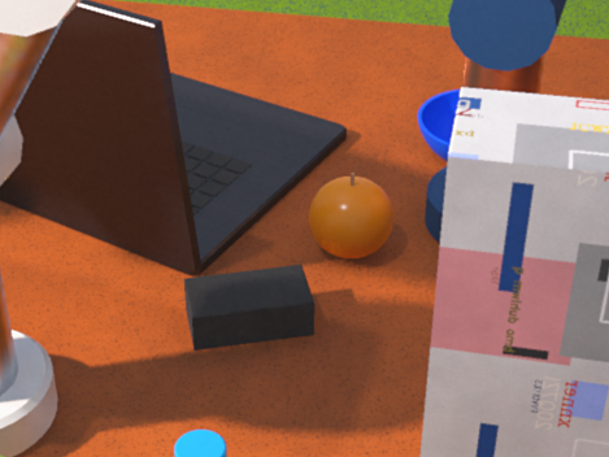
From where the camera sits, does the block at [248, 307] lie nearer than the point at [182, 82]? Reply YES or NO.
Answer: YES.
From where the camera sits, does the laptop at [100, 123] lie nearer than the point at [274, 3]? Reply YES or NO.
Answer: YES.
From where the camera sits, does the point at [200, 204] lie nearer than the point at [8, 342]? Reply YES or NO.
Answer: NO.
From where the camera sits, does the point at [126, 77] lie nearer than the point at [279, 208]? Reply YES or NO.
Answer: YES.
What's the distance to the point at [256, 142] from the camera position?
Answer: 101.3 cm.
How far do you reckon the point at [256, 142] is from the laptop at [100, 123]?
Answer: 21.3 cm.
